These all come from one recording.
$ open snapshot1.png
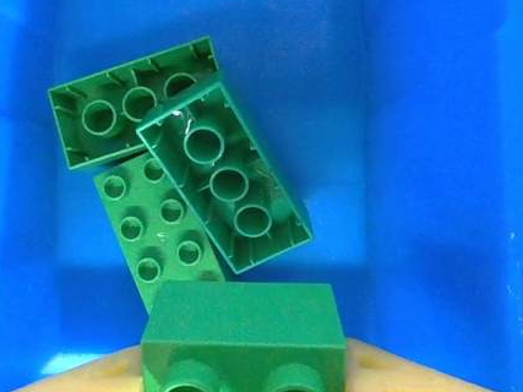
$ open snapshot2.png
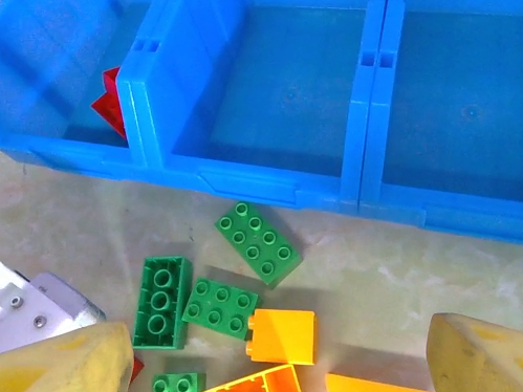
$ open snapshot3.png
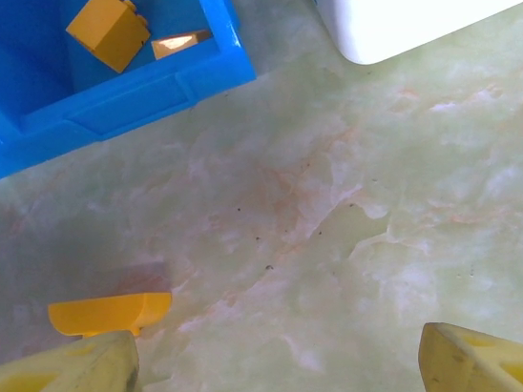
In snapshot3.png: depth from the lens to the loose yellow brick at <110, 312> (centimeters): 20.9
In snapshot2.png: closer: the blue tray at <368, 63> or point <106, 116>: blue tray at <368, 63>
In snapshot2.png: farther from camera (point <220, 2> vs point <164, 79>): point <220, 2>
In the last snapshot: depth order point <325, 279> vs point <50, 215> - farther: point <50, 215>
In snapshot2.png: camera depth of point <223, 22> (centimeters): 35.7
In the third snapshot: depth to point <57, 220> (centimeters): 26.9
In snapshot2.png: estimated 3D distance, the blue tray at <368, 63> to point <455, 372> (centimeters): 19.0
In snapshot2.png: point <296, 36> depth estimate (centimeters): 39.3
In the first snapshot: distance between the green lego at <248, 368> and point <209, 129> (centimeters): 9.5
